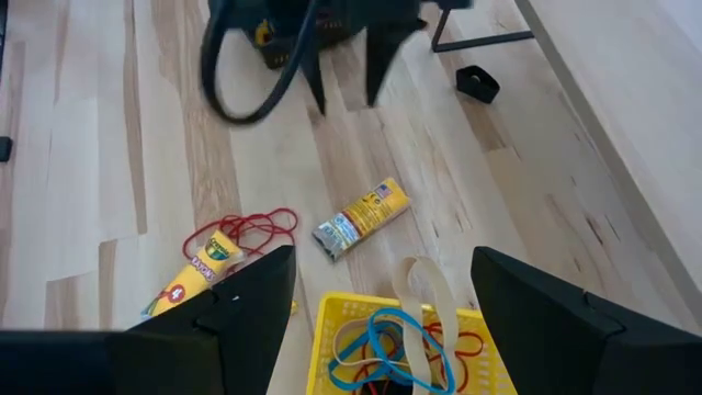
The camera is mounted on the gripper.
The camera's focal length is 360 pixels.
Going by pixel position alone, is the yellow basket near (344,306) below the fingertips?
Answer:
Yep.
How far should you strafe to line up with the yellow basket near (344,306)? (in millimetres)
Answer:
Looks like 16 mm to the left.
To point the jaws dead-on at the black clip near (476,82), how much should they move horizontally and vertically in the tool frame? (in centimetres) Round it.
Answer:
The in-plane displacement from the gripper axis to the black clip near (476,82) amounts to 13 cm to the right and 4 cm up.
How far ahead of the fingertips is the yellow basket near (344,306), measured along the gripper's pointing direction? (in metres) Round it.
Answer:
About 0.14 m.
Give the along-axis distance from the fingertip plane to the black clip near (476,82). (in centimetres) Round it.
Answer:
Around 33 cm to go.
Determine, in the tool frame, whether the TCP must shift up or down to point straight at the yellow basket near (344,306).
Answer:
In the tool frame, pointing straight at the yellow basket near (344,306) requires the gripper to move down.
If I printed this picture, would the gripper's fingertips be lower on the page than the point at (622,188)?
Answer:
Yep.
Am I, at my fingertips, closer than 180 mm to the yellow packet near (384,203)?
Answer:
nope
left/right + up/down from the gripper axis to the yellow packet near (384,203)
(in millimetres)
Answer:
Aligning the claw with the yellow packet near (384,203) in the end effector's frame takes 20 mm to the right and 68 mm down.
